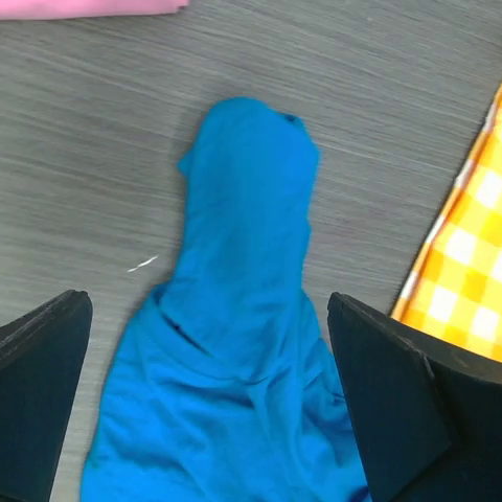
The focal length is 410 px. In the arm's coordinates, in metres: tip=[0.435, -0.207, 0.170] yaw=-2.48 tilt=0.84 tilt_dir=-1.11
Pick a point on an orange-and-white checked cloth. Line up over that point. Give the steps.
Orange-and-white checked cloth: at (476, 292)
Where the gripper would land: (164, 267)
Error right in the picture ≈ 0.259 m
Error up in the picture ≈ -0.024 m
Picture right, in the arm's axes = (cos(yaw), sin(yaw)) = (cos(-2.48), sin(-2.48)) = (-0.789, -0.614)
Picture up, in the arm's axes = (-sin(yaw), cos(yaw)) = (0.614, -0.789)
Move = error right · picture right + error up · picture up = 0.259 · (-0.789, -0.614) + (-0.024) · (0.614, -0.789) = (-0.219, -0.140) m
New position = tip + move = (0.435, -0.207) + (-0.219, -0.140) = (0.216, -0.347) m
Length of the move = √((-0.219)² + (-0.140)²) = 0.260 m
Lined up before the move (within 0.02 m)? 0.260 ≥ 0.02, so no
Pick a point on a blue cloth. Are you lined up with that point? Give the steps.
Blue cloth: at (223, 408)
Where the gripper would land: (164, 267)
Error right in the picture ≈ 0.041 m
Error up in the picture ≈ -0.103 m
Picture right, in the arm's axes = (cos(yaw), sin(yaw)) = (cos(-2.48), sin(-2.48)) = (-0.789, -0.614)
Picture up, in the arm's axes = (-sin(yaw), cos(yaw)) = (0.614, -0.789)
Move = error right · picture right + error up · picture up = 0.041 · (-0.789, -0.614) + (-0.103) · (0.614, -0.789) = (-0.096, 0.056) m
New position = tip + move = (0.435, -0.207) + (-0.096, 0.056) = (0.339, -0.151) m
Length of the move = √((-0.096)² + 0.056²) = 0.111 m
Lined up (within 0.02 m)? 0.111 ≥ 0.02, so no
